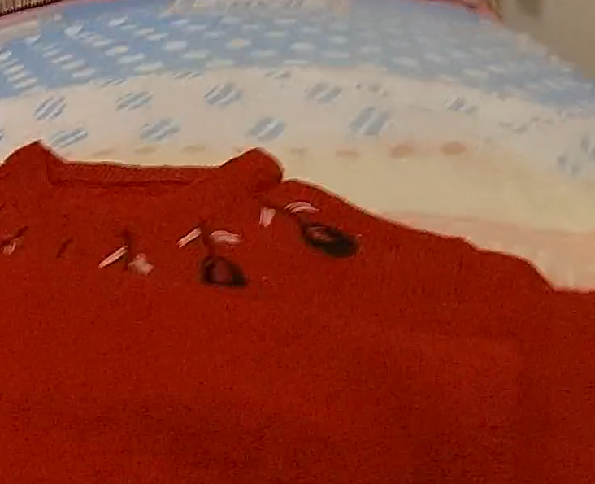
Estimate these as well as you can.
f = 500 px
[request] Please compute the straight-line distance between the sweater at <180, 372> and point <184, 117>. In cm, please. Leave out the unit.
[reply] 23.0
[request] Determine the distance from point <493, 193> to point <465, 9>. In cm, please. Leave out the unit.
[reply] 90.2
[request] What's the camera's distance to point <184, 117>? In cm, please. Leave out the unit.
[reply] 32.6
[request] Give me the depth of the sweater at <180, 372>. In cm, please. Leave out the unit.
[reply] 13.6
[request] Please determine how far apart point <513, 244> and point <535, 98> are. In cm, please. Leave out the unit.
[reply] 29.0
